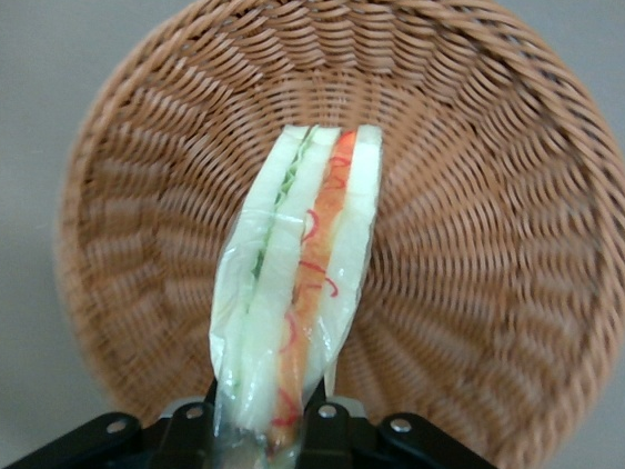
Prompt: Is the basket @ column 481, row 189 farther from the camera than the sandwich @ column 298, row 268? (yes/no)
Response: Yes

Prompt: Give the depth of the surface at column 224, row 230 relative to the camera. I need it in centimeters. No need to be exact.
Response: Around 26 centimeters

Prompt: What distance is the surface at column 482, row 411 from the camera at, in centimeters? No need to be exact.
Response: Around 24 centimeters

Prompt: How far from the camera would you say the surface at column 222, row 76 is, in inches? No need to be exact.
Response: Around 9 inches

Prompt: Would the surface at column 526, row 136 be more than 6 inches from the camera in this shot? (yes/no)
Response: Yes

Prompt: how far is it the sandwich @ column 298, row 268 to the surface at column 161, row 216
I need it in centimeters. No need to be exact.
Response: Around 15 centimeters

